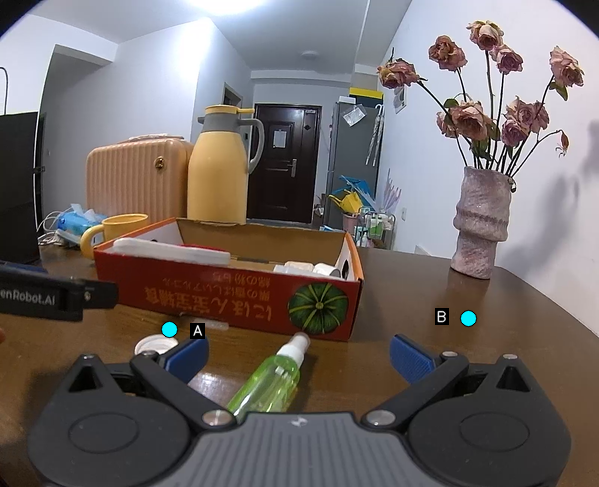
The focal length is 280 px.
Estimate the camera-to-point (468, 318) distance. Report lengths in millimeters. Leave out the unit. 347
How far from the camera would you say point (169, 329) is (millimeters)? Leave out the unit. 271
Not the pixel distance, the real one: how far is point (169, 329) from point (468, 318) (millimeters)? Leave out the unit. 391
